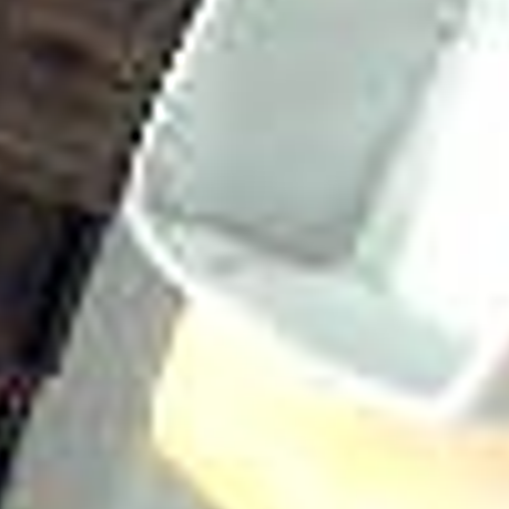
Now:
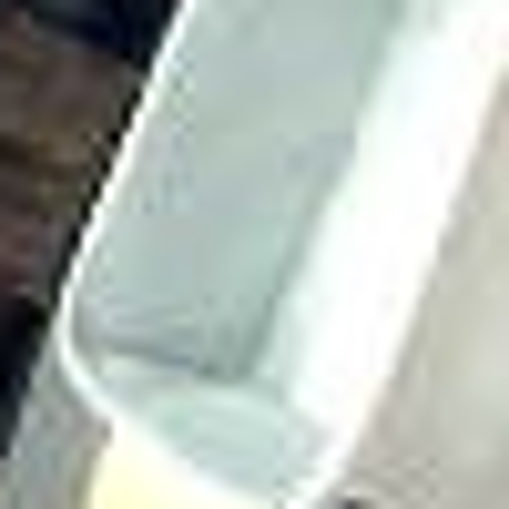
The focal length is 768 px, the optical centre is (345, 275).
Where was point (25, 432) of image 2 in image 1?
[79, 341]
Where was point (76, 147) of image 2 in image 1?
[139, 44]
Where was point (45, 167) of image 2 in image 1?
[105, 70]
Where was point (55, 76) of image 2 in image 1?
out of view
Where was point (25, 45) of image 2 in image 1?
out of view
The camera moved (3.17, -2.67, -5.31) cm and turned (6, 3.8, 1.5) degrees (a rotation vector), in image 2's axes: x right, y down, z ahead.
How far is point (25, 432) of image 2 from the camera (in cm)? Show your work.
In image 1: (79, 341)
Lens distortion: too large to triangulate
Estimated depth ~ 230.4 cm
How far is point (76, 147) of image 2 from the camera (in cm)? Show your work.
In image 1: (139, 44)
Lens distortion: too large to triangulate
Estimated depth ~ 224.9 cm
